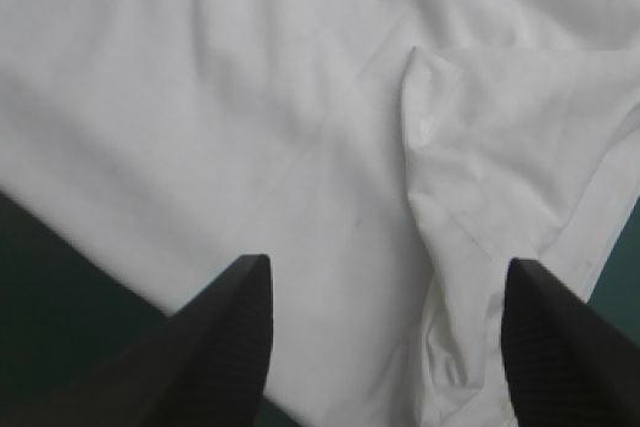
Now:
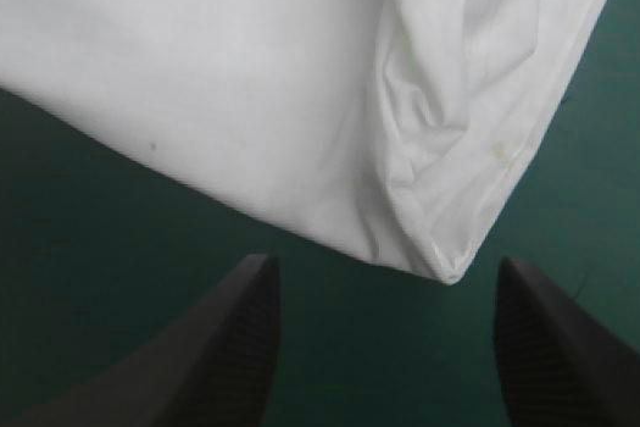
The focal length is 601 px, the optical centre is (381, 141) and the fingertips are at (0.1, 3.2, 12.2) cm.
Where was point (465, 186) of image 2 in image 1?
out of view
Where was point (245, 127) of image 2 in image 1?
[316, 357]
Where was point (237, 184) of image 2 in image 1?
[303, 402]
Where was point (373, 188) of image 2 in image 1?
[407, 425]
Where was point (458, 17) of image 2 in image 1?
[483, 312]
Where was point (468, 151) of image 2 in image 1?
[481, 403]
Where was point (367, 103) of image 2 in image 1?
[410, 353]
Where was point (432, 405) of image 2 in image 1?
out of view
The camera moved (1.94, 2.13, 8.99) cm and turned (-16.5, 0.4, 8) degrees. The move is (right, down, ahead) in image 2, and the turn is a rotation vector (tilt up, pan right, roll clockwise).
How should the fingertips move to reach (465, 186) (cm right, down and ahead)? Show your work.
Match in image 1: out of view, so can't triangulate
Estimated depth ≈ 20.8 cm
Right of the camera = (x - centre x) * depth / focal length = (465 - 381) * 20.8 / 601 = 2.9 cm
Down from the camera = (y - centre y) * depth / focal length = (186 - 141) * 20.8 / 601 = 1.6 cm
From the fingertips = (right, down, depth) - fingertips = (2.9, 1.6, 20.8) - (0.1, 3.2, 12.2) = (2.8, -1.6, 8.6) cm
If I closed now, would that point be between the fingertips? no
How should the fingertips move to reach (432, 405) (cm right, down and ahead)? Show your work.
Match in image 1: out of view, so can't triangulate
Estimated depth ≈ 21.8 cm
Right of the camera = (x - centre x) * depth / focal length = (432 - 381) * 21.8 / 601 = 1.8 cm
Down from the camera = (y - centre y) * depth / focal length = (405 - 141) * 21.8 / 601 = 9.6 cm
From the fingertips = (right, down, depth) - fingertips = (1.8, 9.6, 21.8) - (0.1, 3.2, 12.2) = (1.7, 6.4, 9.6) cm
If I closed now, would that point be between the fingertips? no
